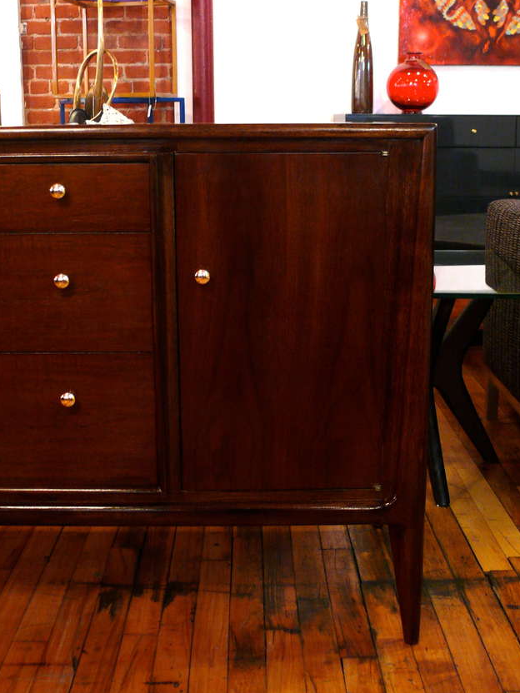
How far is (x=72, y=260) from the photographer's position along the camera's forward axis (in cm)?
168

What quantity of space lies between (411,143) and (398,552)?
0.83 m

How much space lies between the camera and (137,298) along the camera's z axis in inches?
66.5

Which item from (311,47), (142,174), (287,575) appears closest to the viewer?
(142,174)

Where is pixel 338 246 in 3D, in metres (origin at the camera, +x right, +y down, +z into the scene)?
(0.15, -0.19, 1.65)

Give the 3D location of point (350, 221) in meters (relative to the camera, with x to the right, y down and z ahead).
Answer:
(0.17, -0.23, 1.64)

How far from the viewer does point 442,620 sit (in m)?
1.85

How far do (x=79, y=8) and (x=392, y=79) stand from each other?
166 centimetres

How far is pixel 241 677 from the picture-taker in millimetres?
1662

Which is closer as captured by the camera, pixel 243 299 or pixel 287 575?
pixel 243 299

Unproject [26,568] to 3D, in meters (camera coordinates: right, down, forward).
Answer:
(-0.53, 0.51, 2.08)

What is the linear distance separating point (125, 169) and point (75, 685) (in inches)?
36.9

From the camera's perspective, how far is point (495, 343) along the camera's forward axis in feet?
9.46

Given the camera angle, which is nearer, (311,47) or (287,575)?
(287,575)

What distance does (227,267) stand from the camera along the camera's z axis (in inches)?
65.7

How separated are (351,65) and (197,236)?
127 inches

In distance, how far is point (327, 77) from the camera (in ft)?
15.2

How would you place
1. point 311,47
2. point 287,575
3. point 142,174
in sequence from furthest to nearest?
point 311,47
point 287,575
point 142,174

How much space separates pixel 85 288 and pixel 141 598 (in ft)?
2.29

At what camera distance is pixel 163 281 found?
168 cm

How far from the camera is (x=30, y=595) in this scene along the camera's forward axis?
1.96 meters

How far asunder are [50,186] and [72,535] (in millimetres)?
985
